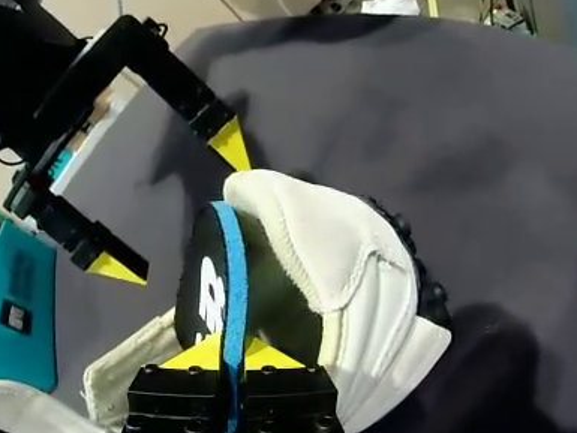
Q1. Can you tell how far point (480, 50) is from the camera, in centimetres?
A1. 20.9 centimetres.

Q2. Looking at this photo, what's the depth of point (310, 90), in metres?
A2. 0.309 metres.

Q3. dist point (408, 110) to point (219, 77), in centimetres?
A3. 34.1 centimetres.

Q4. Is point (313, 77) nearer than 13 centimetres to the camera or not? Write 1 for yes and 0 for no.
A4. 0

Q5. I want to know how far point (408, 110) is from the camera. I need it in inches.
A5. 8.9 inches.

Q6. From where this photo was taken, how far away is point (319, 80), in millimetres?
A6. 310 millimetres.

